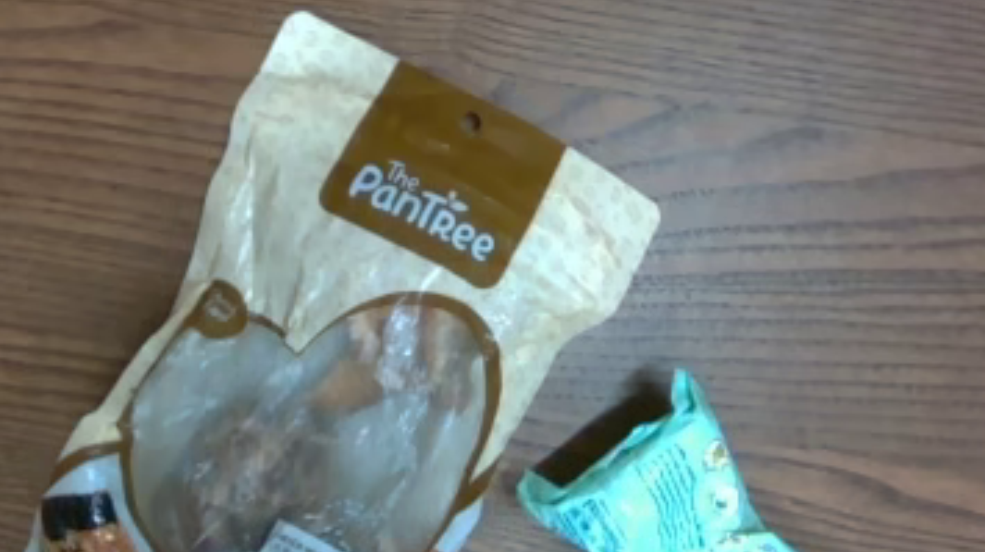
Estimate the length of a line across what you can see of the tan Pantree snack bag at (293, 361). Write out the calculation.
Physical span ≈ 13.0 cm
Opposite edges: (176, 302), (493, 463)
Span in the image = √((493 - 176)² + (463 - 302)²) = 356 px
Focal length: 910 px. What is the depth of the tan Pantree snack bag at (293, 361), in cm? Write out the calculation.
Depth = focal length × physical span / span in the image = 910 × 13.0 / 356 = 33.2 cm
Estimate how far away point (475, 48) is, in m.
0.336
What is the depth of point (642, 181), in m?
0.335
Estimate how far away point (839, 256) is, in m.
0.333
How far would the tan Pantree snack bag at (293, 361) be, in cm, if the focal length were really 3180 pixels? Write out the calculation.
Depth = focal length × physical span / span in the image = 3180 × 13.0 / 356 = 116.1 cm
